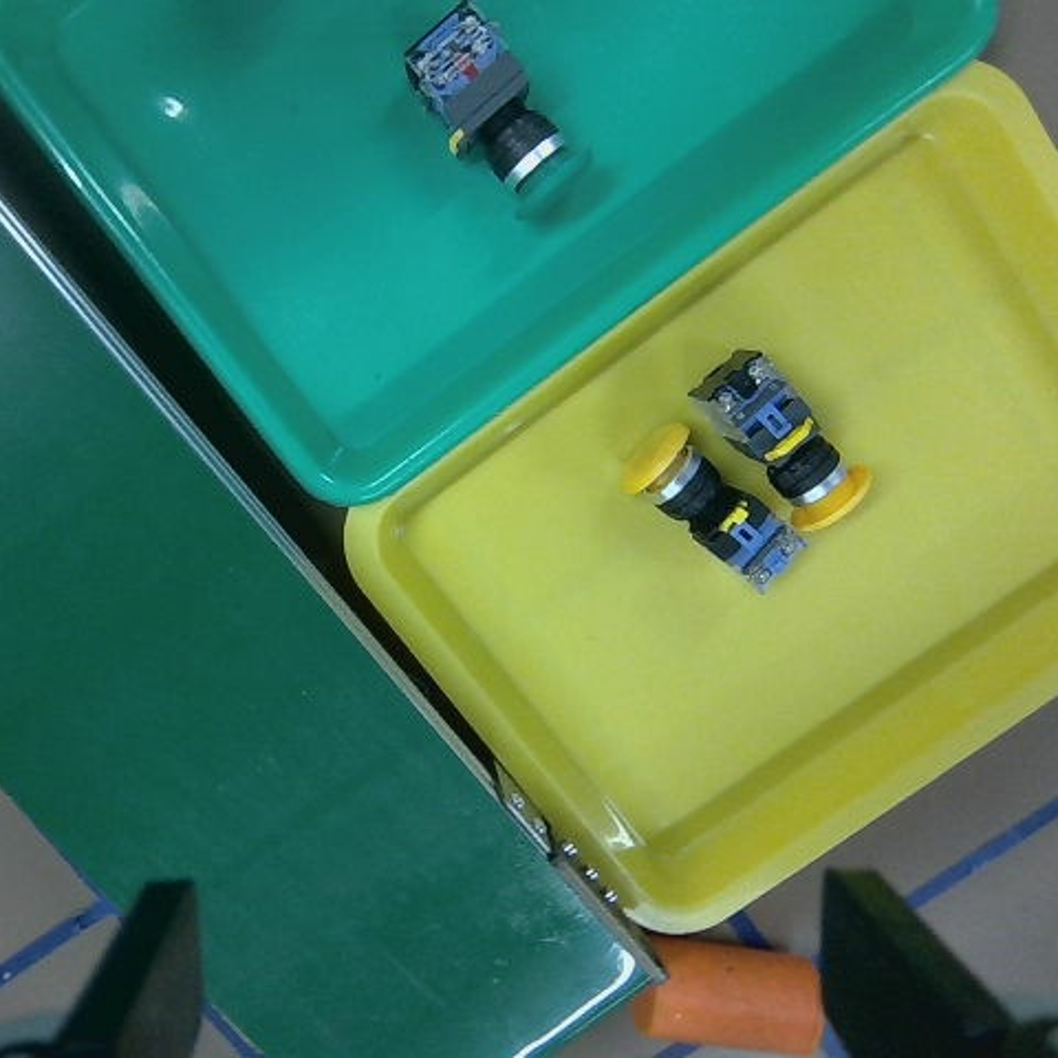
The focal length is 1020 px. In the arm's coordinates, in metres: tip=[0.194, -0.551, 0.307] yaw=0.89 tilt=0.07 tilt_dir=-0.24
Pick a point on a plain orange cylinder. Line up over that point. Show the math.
Plain orange cylinder: pixel (724, 997)
Going straight down, the gripper lands at: (436, 554)
Offset right in the picture ≈ 0.133 m
Offset up in the picture ≈ -0.212 m
Picture right, in the arm's axes = (cos(yaw), sin(yaw)) = (cos(0.89), sin(0.89)) = (0.629, 0.777)
Picture up, in the arm's axes = (-sin(yaw), cos(yaw)) = (-0.777, 0.629)
Move = offset right × picture right + offset up × picture up = 0.133 × (0.629, 0.777) + (-0.212) × (-0.777, 0.629) = (0.248, -0.030) m
Goal = tip + move = (0.194, -0.551) + (0.248, -0.030) = (0.442, -0.581) m
Distance to move = √(0.248² + (-0.030)²) = 0.250 m
Lined up to begin with (within 0.02 m)? 0.250 ≥ 0.02, so no
